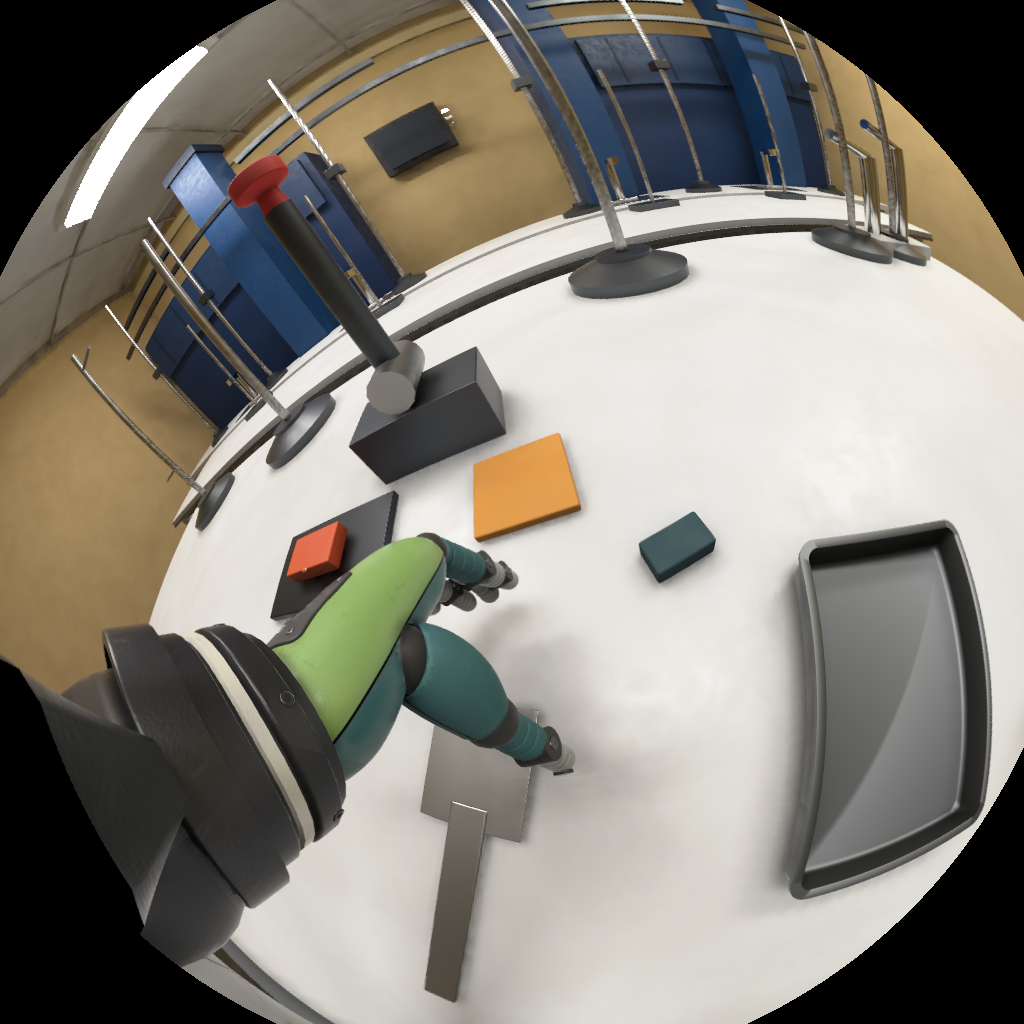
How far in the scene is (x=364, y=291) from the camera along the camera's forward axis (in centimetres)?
180.0

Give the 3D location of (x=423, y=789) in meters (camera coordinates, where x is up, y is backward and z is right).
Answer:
(-0.213, -0.193, -0.068)

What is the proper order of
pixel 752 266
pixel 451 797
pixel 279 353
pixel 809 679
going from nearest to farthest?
pixel 809 679, pixel 451 797, pixel 752 266, pixel 279 353

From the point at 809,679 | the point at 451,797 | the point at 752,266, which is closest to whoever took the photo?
the point at 809,679

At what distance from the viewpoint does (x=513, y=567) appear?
0.283 m

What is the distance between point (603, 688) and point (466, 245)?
12.124 feet

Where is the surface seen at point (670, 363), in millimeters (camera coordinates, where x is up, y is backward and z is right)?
(179, -353, 191)

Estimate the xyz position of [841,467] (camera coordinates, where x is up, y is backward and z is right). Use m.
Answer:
(0.039, -0.194, 0.286)

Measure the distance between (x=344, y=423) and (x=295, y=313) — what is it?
7.689 ft

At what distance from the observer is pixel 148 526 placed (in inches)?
82.84

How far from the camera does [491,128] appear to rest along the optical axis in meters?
1.633

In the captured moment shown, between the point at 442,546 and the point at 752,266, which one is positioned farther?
the point at 752,266

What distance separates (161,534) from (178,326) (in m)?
2.283

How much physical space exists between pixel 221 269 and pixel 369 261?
5.205 feet

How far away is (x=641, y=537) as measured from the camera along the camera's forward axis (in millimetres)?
250

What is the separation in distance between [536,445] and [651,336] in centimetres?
25.0

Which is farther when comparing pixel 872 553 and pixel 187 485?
pixel 187 485

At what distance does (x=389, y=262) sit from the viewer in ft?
8.026

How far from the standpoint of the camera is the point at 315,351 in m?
1.915

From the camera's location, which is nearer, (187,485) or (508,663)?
(508,663)

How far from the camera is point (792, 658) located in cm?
15.1

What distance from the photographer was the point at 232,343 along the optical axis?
2.438 m

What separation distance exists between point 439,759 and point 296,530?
448 millimetres
